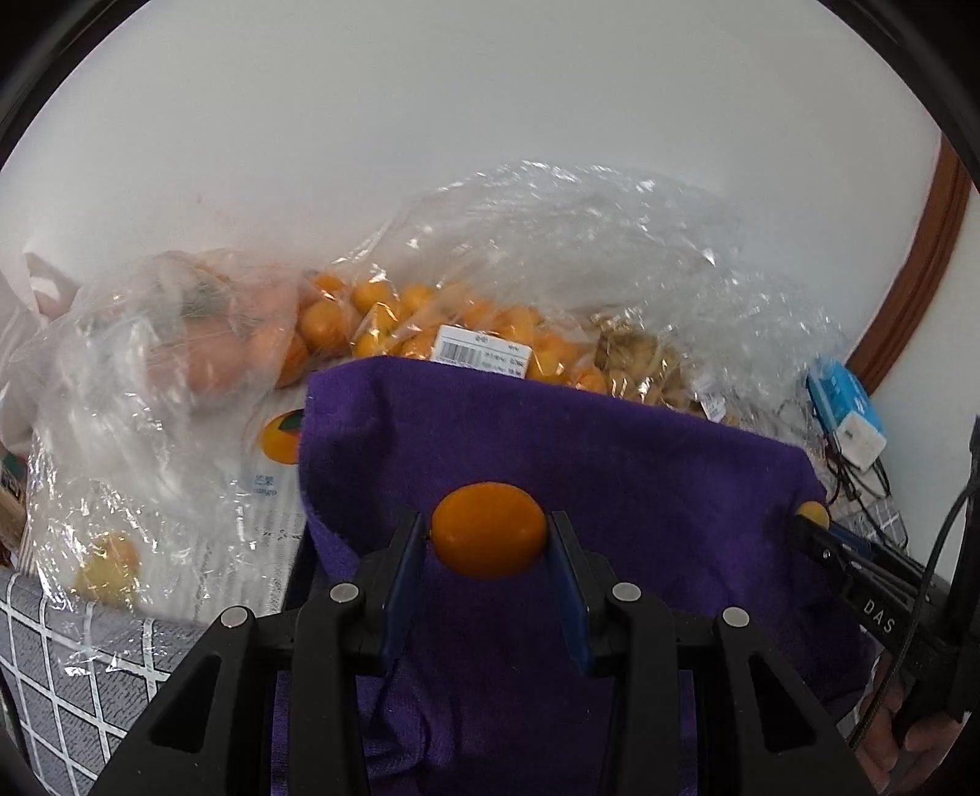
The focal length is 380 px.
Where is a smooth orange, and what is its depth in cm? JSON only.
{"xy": [488, 529], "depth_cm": 10.5}
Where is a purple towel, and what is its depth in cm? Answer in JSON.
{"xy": [484, 706], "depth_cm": 12.0}
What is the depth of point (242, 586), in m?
0.13
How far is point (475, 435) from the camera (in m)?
0.20
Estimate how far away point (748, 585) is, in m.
0.17
